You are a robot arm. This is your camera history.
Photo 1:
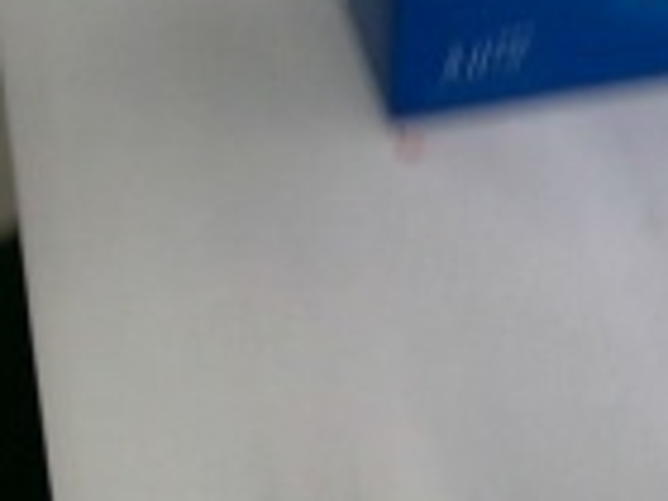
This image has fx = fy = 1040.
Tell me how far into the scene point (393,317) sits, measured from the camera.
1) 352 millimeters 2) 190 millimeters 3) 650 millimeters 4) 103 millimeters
1) 352 millimeters
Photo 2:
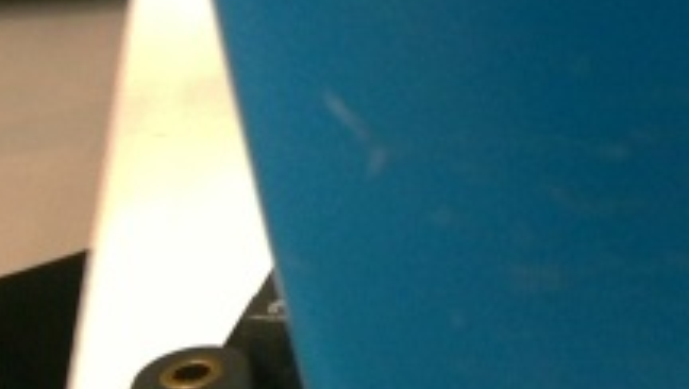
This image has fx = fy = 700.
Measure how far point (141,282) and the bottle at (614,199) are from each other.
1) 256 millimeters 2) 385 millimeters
1) 256 millimeters
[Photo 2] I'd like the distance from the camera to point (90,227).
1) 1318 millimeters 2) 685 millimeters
1) 1318 millimeters
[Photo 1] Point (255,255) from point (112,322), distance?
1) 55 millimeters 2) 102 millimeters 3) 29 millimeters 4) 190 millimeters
1) 55 millimeters
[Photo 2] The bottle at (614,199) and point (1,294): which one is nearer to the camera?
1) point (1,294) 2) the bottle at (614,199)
2) the bottle at (614,199)
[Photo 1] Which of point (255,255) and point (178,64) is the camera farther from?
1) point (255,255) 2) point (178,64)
2) point (178,64)
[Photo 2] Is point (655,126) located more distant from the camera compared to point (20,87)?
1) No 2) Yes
1) No
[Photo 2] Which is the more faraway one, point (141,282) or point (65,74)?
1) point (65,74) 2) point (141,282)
1) point (65,74)
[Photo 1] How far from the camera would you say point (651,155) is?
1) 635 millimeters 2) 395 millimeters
2) 395 millimeters
